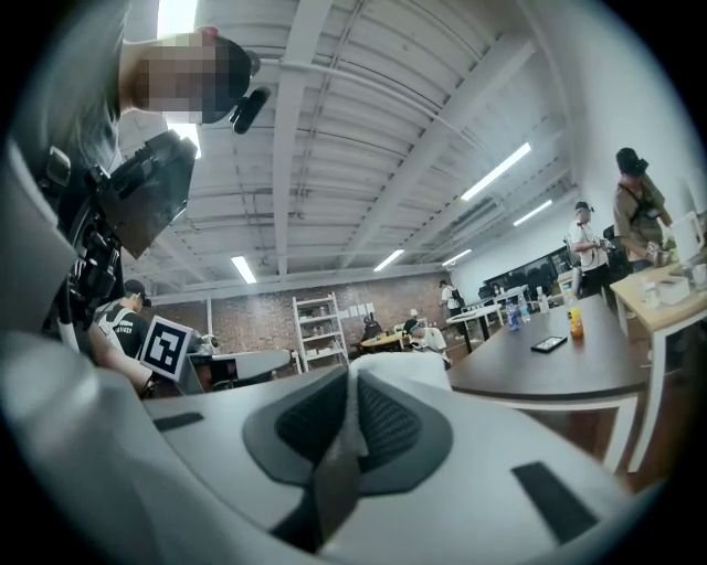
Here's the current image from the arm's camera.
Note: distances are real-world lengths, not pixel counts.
direct distance pixel (334, 161)–pixel (426, 201)	6.7 ft
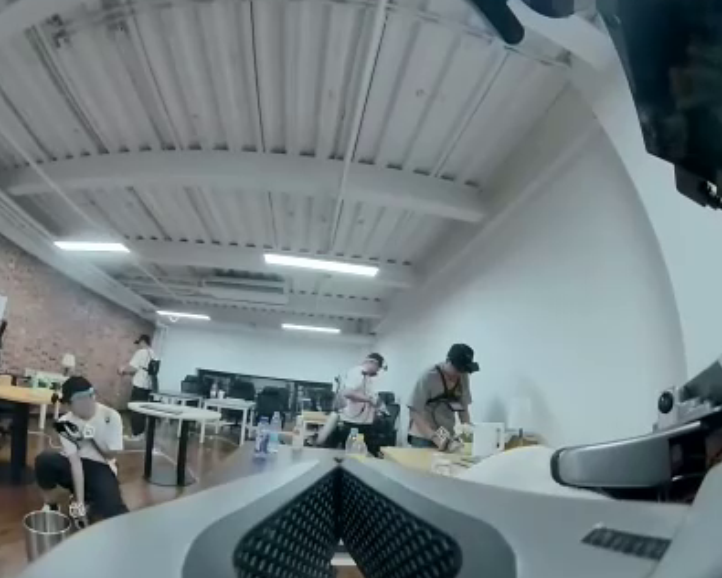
direct distance pixel (470, 214)–pixel (397, 293)	9.2 ft
